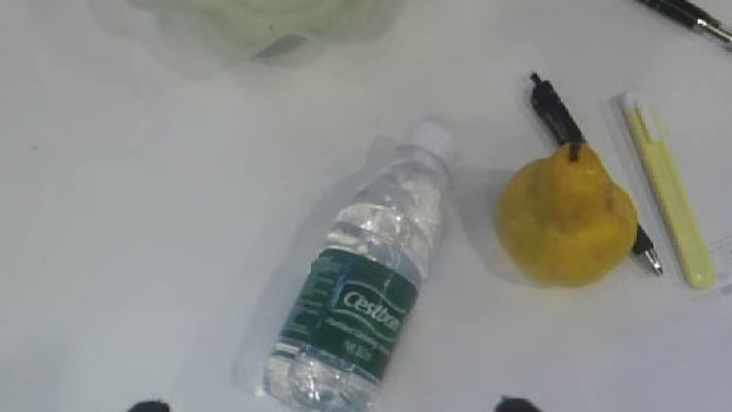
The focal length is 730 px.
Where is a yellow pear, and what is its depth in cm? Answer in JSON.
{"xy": [569, 223], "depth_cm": 37.5}
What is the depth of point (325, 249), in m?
0.40
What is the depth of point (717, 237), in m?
0.43
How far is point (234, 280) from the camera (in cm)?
43.9
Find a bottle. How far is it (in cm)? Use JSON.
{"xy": [326, 365], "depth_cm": 36.6}
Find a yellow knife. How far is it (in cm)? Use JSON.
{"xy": [658, 158], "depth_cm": 44.0}
